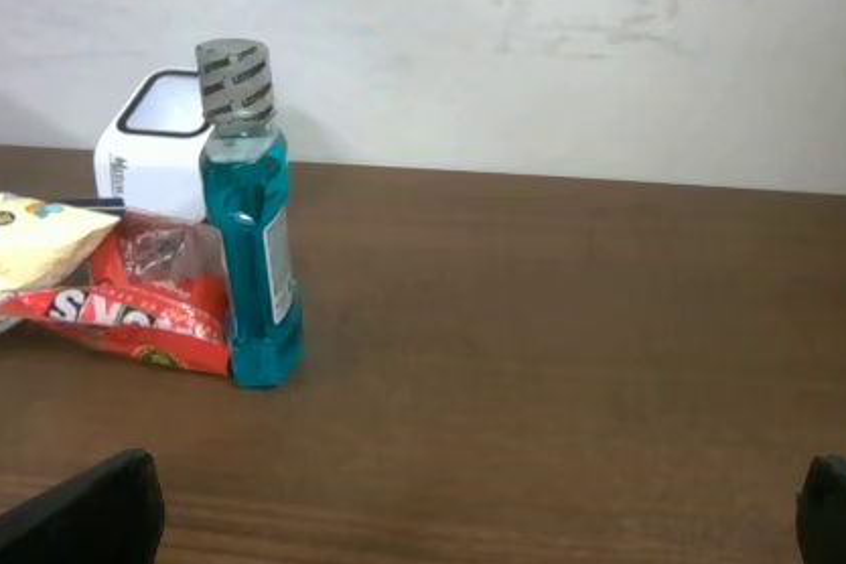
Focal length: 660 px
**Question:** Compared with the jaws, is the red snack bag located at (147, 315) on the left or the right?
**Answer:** Easy: left.

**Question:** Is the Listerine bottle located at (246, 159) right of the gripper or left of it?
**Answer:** Left, no doubt.

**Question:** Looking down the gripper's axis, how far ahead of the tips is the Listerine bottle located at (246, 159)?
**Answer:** About 0.213 m.

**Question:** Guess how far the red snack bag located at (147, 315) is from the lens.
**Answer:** Approximately 0.347 m.

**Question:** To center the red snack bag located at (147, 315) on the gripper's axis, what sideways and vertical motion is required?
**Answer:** Go 0.176 m left and 0.107 m down.

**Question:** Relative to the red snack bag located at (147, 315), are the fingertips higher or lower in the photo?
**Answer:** In the photo, the fingertips appear lower than the red snack bag located at (147, 315).

